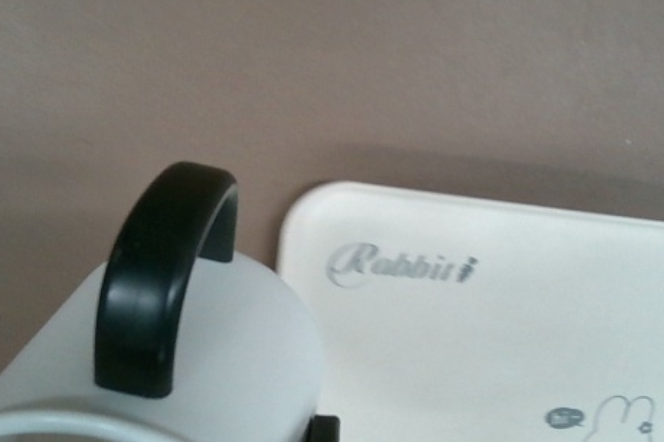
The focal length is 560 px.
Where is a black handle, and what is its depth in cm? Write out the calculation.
Position in the image: (180, 222)
Edge pixels: (109, 388), (211, 167)
Apparent size = sqrt((211 - 109)^2 + (388 - 167)^2) = 243 px
Physical size ≈ 4.9 cm
Distance from the camera = focal length * physical size / apparent size = 560 * 4.9 / 243 = 11.3 cm
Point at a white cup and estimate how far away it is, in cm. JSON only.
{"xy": [232, 422], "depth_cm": 11.3}
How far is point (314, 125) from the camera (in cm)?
29.8
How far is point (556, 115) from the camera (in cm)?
31.3
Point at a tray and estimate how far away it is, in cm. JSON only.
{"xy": [533, 359], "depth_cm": 35.4}
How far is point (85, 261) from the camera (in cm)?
30.1
